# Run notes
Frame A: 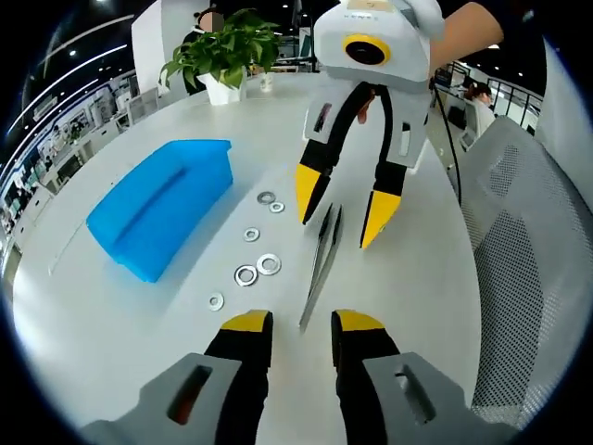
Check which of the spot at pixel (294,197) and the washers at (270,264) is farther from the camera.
the spot at pixel (294,197)
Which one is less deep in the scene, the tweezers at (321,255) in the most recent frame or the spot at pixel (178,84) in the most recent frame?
the tweezers at (321,255) in the most recent frame
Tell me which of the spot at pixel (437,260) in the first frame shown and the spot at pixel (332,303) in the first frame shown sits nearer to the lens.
the spot at pixel (332,303) in the first frame shown
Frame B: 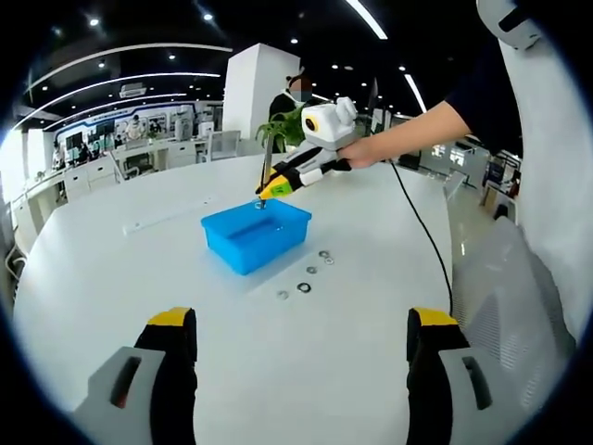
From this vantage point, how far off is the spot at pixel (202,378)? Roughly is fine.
approx. 126 mm
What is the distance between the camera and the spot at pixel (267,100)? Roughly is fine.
approx. 2850 mm
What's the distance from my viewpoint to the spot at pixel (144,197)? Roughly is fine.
approx. 488 mm
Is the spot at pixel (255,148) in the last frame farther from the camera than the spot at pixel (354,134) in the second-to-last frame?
yes
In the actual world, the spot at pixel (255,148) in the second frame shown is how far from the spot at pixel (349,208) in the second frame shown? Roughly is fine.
approx. 2935 mm
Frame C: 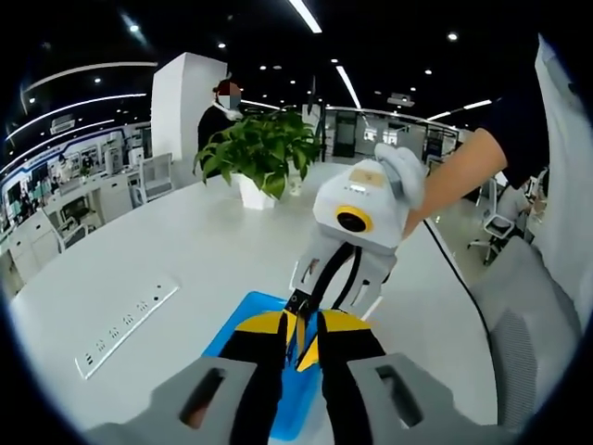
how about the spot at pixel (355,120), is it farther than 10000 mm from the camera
no
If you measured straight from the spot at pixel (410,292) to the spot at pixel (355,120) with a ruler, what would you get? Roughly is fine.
approx. 5880 mm
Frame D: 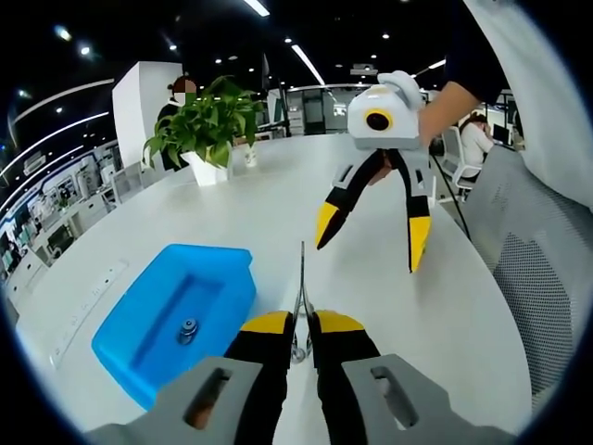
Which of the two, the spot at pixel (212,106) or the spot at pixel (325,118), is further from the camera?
the spot at pixel (325,118)
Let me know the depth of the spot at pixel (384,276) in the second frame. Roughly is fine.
approx. 296 mm
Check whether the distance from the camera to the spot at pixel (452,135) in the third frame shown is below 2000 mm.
no
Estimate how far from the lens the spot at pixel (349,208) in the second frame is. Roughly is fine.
approx. 546 mm
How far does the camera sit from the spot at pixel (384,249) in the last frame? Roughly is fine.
approx. 237 mm
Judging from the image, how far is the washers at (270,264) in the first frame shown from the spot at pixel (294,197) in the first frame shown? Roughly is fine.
approx. 82 mm
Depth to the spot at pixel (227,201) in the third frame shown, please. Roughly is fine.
approx. 718 mm
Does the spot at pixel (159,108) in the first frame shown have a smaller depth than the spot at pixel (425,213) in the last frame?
no
